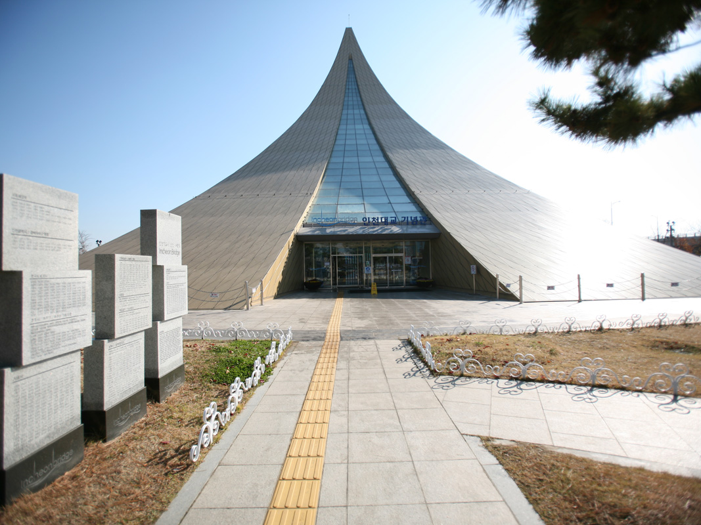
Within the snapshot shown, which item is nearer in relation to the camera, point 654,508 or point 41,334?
point 654,508

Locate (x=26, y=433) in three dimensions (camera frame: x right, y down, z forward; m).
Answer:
(-2.53, 1.34, 2.73)

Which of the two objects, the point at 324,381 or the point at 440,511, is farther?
the point at 324,381

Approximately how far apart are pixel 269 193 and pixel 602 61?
20436 mm

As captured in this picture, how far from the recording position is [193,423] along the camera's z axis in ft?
13.2

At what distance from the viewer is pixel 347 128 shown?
28.9m

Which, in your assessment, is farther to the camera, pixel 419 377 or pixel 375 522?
pixel 419 377

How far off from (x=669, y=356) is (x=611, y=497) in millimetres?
4232

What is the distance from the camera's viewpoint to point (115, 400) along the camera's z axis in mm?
3784

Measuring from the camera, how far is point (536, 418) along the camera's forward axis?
154 inches

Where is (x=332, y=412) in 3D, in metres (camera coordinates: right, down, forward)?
(-0.22, 1.81, 4.20)

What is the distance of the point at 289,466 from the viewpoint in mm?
3068

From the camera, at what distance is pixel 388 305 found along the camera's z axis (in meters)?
13.5

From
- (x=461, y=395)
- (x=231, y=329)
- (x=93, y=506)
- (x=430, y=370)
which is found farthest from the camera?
(x=231, y=329)

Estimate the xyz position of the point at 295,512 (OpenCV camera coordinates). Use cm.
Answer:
(-39, 178, 247)

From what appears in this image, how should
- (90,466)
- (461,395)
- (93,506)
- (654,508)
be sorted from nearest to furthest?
(654,508) < (93,506) < (90,466) < (461,395)

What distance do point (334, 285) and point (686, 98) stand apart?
19.2 m

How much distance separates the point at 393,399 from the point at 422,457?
4.55ft

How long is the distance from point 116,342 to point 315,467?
8.68ft

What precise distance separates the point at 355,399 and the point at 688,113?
419cm

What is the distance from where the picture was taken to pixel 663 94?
2.36 m

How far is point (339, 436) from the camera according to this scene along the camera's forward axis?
3.59m

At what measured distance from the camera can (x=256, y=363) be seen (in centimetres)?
529
